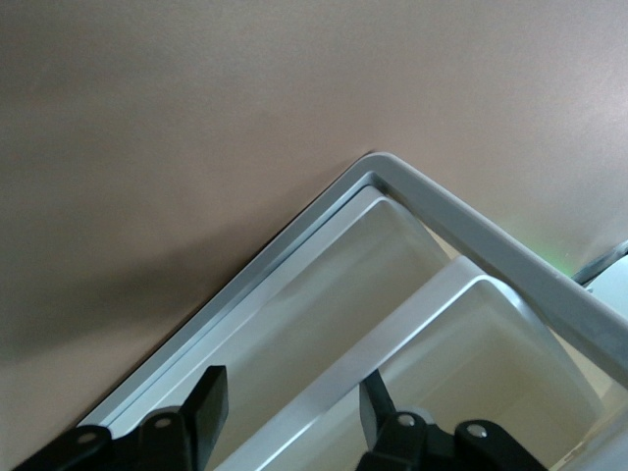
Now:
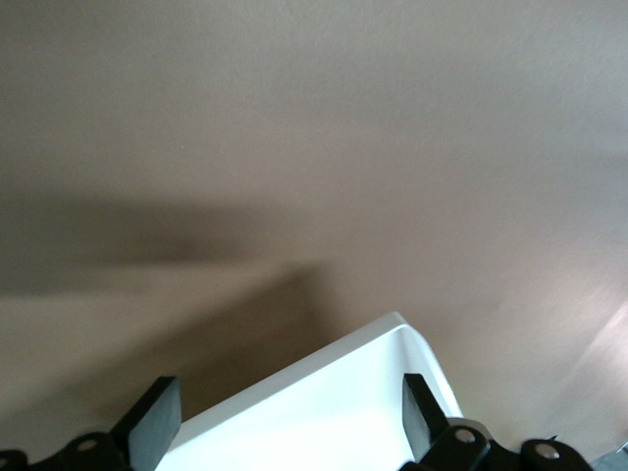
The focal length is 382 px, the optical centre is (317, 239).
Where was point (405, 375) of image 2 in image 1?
on the gripper
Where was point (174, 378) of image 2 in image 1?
on the gripper
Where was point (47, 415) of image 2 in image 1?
out of view
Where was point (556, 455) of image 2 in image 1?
on the gripper
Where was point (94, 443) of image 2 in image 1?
on the gripper
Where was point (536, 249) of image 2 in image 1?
out of view
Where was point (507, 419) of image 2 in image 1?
[588, 215]
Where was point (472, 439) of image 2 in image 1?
on the gripper
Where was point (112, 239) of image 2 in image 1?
out of view
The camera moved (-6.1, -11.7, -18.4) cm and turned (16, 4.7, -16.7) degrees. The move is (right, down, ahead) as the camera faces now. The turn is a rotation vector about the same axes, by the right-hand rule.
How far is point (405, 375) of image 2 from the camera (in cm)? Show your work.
Match in image 1: it moves with the camera, so can't triangulate
Depth by eye ≈ 14.6 cm
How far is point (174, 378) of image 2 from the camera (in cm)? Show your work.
Match in image 1: it moves with the camera, so can't triangulate
Depth by eye ≈ 14.7 cm
